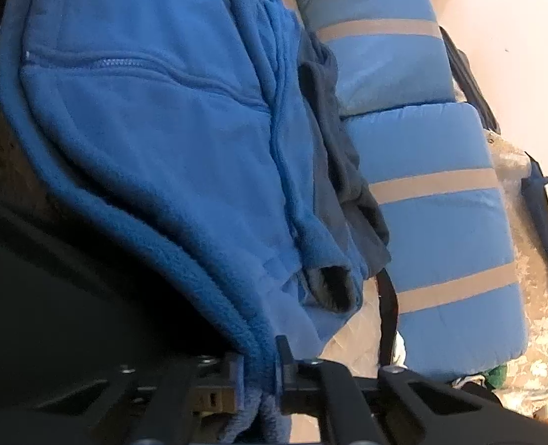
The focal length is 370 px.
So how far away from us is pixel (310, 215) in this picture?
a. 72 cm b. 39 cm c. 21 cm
b
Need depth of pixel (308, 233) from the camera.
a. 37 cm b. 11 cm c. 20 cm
a
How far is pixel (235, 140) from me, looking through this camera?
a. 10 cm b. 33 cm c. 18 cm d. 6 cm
b
